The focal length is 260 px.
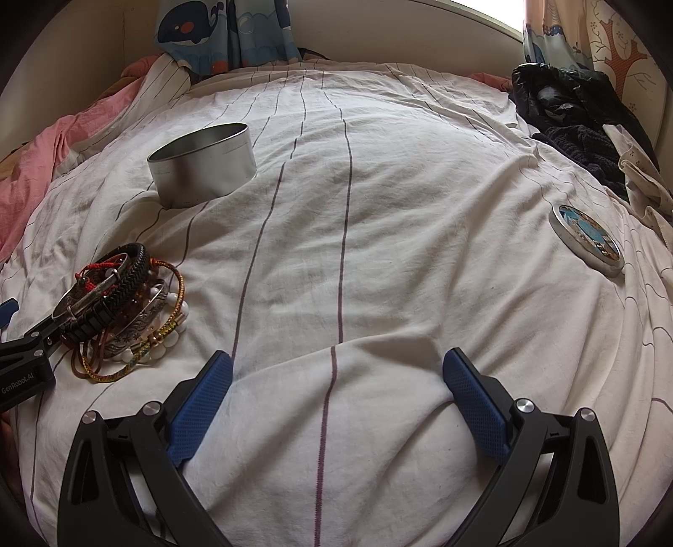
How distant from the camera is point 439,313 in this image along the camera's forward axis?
0.392ft

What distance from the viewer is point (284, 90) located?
499mm

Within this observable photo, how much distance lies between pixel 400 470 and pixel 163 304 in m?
0.140

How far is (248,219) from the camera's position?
16.4 centimetres

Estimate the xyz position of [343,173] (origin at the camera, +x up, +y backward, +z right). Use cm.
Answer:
(8.4, -18.7, 0.4)

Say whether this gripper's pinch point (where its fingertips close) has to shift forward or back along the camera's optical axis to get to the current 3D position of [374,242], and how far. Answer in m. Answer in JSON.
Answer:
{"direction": "forward", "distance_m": 0.027}

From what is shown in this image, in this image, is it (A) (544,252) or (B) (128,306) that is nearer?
(B) (128,306)

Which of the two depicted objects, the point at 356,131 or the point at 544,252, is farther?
the point at 356,131

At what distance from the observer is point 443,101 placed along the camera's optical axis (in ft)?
1.608

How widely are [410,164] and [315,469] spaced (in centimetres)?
22.1

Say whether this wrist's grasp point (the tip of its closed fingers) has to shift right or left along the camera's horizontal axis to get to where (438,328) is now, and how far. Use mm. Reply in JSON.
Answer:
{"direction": "right", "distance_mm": 46}

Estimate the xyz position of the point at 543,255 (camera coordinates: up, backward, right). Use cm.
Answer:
(1.9, -14.0, 14.5)

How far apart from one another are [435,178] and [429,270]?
10.6 centimetres

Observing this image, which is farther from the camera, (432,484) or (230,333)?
(230,333)

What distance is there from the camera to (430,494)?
63 millimetres

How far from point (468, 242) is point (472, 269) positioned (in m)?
0.024

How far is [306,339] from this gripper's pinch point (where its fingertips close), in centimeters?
2.5

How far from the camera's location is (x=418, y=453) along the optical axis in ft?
0.244

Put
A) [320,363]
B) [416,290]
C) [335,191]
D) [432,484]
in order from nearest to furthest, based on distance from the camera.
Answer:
1. [432,484]
2. [320,363]
3. [416,290]
4. [335,191]

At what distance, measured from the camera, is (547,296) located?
0.379 feet

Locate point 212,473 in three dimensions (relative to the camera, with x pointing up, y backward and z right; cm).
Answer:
(-6.4, -6.2, -4.2)

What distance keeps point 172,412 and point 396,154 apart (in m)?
0.243

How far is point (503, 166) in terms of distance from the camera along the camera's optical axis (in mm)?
232

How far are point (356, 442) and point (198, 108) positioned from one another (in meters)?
0.709

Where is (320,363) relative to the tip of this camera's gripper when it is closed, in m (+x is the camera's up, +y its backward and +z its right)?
(0.004, 0.029, -0.008)

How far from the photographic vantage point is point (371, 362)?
4.05 inches

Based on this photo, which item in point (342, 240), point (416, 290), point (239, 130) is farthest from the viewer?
point (239, 130)
